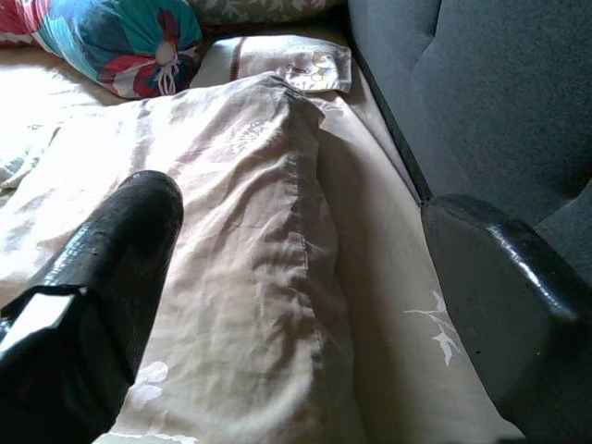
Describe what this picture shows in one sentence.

Two black gripper fingers reach over pale, wrinkled bedding beside a dark grey upholstered panel, with a colourful patterned cushion at the top left.

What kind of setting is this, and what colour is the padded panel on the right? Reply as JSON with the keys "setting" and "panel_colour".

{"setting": "bed or sofa with fabric bedding", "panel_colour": "dark grey"}

depth of the point at column 486, row 140
A rough figure will do.

Roughly 292 millimeters.

Say the depth of the pillow at column 240, row 231. A rough figure will do.

It's roughly 300 millimeters from the lens.

What is the depth value of the dark headboard at column 462, row 93? A rough figure will do.

It's 322 millimeters away.

Pick the nearer of the point at column 302, row 263 and the point at column 217, row 381.

The point at column 217, row 381, it seems.

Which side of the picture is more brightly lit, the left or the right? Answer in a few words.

The left side

